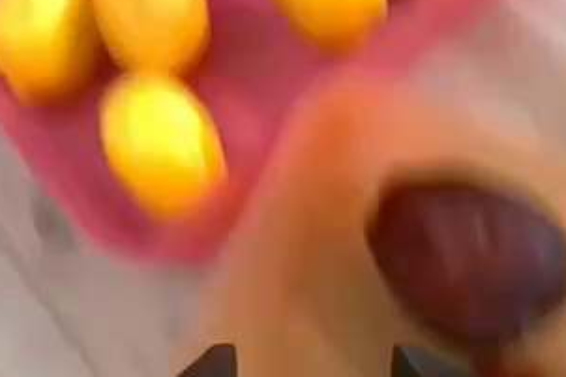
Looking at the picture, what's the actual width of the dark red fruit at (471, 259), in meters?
Approximately 0.068 meters.
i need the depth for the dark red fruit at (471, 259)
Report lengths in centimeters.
Looks like 20.5 centimeters.
